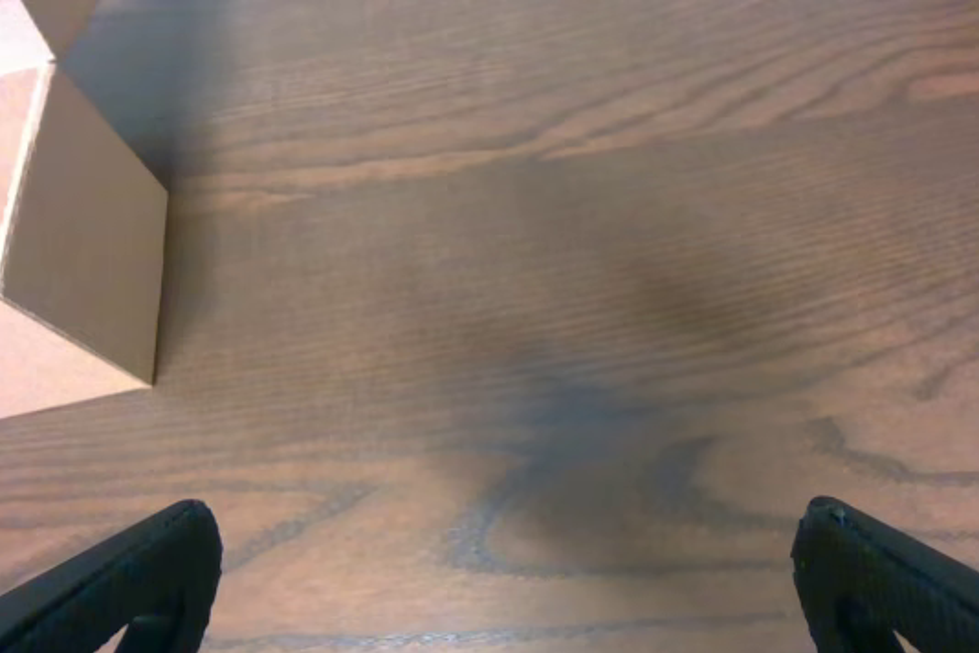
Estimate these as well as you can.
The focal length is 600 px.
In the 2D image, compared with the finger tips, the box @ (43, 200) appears higher.
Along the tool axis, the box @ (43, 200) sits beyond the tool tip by 18.2 centimetres.
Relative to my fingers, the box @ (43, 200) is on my left.
